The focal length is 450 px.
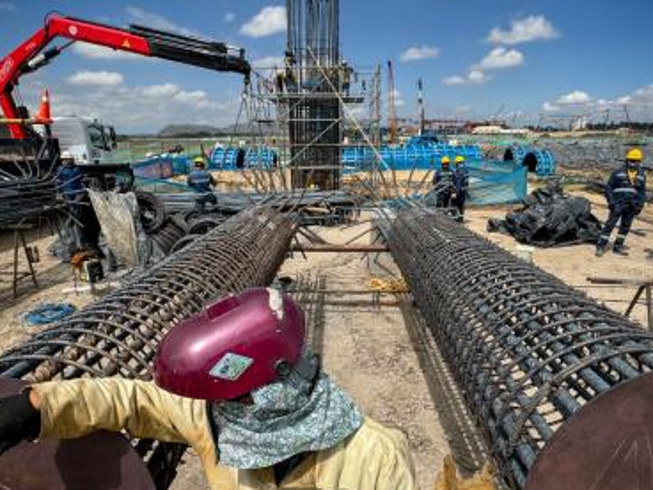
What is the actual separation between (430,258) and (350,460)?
2888 mm

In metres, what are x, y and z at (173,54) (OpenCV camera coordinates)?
(-3.55, -4.42, 10.66)

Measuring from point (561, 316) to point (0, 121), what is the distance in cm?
1043

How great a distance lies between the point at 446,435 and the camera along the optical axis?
4.06 meters

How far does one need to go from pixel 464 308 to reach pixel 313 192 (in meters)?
8.82

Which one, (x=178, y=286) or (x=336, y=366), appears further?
(x=336, y=366)

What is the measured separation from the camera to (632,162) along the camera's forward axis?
1026 centimetres

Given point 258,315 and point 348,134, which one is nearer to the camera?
point 258,315

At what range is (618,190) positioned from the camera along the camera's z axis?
9995mm

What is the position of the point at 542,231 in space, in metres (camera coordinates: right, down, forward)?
(5.37, -0.32, 11.07)

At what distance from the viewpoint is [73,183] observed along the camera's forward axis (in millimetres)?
9005

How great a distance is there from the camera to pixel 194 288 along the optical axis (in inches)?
116

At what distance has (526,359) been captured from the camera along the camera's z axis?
2102mm

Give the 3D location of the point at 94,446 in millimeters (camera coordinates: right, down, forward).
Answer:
(-753, 658, 1464)

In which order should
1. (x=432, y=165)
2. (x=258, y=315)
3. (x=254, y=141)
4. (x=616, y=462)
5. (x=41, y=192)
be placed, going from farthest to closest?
(x=432, y=165)
(x=254, y=141)
(x=41, y=192)
(x=616, y=462)
(x=258, y=315)

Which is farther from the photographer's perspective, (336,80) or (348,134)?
(348,134)

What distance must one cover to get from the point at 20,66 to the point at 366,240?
9.09 meters

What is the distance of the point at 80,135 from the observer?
15168 mm

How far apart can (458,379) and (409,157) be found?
22087mm

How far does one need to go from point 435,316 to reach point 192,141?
7134 cm

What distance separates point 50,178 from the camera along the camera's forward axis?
9741mm

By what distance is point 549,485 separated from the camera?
145 centimetres

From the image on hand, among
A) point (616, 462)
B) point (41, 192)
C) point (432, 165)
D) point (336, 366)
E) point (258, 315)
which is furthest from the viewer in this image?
point (432, 165)
